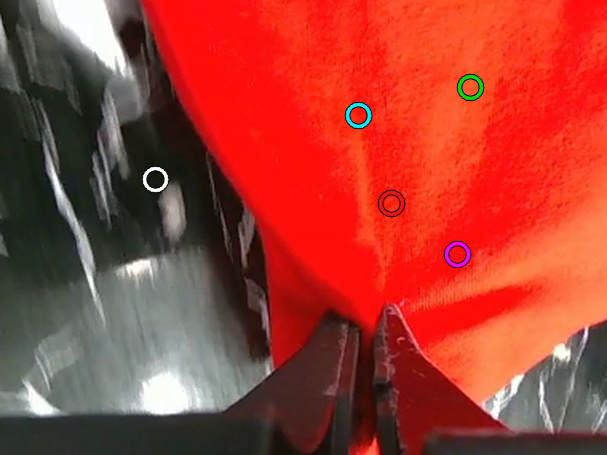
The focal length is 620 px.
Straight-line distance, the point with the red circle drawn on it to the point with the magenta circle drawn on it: 28 millimeters.
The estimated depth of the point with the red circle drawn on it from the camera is 157 millimeters.
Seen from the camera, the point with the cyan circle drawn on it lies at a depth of 146 millimeters.
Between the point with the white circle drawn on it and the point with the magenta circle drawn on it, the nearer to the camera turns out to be the point with the white circle drawn on it.
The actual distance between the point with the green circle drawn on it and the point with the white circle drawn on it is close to 81 millimeters.
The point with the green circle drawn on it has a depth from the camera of 158 millimeters.
